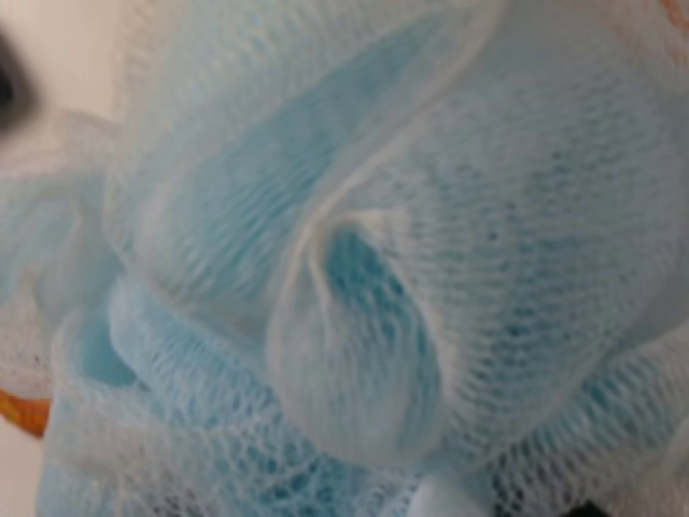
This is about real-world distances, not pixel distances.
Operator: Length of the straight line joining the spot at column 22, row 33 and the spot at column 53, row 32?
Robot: Roughly 1.7 cm
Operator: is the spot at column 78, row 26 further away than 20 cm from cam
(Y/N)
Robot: Y
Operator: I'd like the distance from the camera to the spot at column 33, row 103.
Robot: Roughly 34.1 cm
